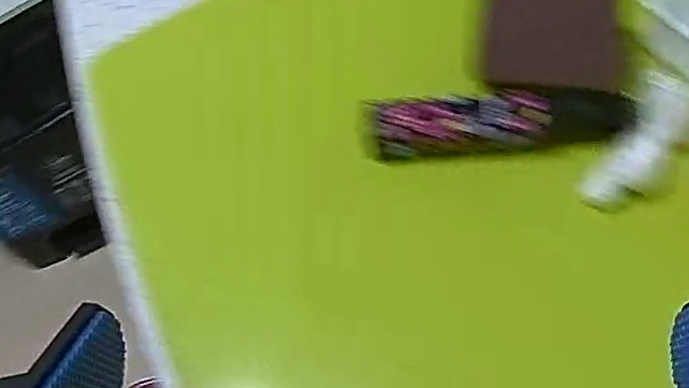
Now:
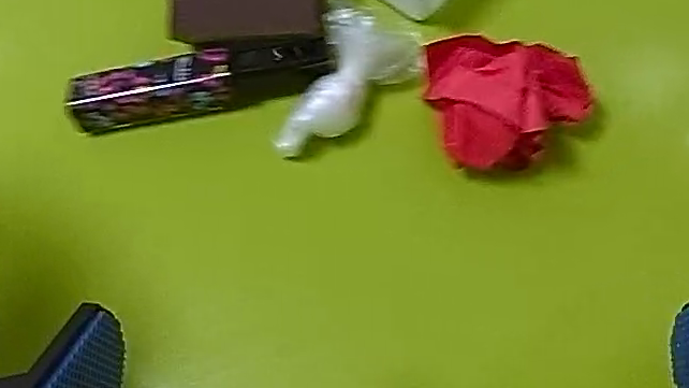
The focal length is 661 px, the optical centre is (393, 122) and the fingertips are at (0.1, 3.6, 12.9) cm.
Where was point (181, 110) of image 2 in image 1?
[486, 148]
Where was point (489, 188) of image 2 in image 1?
out of view
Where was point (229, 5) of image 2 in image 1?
[543, 53]
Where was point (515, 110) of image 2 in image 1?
out of view
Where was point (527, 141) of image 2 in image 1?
out of view
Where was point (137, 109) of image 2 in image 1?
[441, 142]
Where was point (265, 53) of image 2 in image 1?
[572, 103]
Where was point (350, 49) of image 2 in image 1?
[660, 110]
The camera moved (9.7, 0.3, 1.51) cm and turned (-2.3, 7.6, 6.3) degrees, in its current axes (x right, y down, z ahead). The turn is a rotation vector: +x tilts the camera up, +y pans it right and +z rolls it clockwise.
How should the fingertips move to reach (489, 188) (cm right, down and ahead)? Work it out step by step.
Match in image 1: out of view, so can't triangulate
Depth ≈ 26.0 cm
Right of the camera = (x - centre x) * depth / focal length = (489 - 393) * 26.0 / 661 = 3.8 cm
Down from the camera = (y - centre y) * depth / focal length = (188 - 122) * 26.0 / 661 = 2.6 cm
Offset = (right, down, depth) - fingertips = (3.8, 2.6, 26.0) - (0.1, 3.6, 12.9) = (3.7, -1.0, 13.1) cm
Between the fingers? no
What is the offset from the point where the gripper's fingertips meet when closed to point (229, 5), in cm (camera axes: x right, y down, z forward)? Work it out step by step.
Match in image 1: (543, 53)
Lens distortion: small
With the camera's turn undone = (543, 53) rotated by (2.3, -7.6, -6.3) degrees = (444, 17)
Shift in x = 444 - 229 = 215 px
Pixels from centre = 444 - 393 = 51 px
Depth = (focal length * move right - pixels from centre * move ahead) / shift = (661 * 9.7 - 51 * 1.51) / 215 = (6411.7 - 77.01) / 215 = 6334.69 / 215 = 29.5 cm
Right of the camera ≈ -7.5 cm
Down from the camera ≈ -5.3 cm
Offset = (right, down, depth) - fingertips = (-7.5, -5.3, 29.5) - (0.1, 3.6, 12.9) = (-7.6, -8.9, 16.6) cm
Between the fingers? no
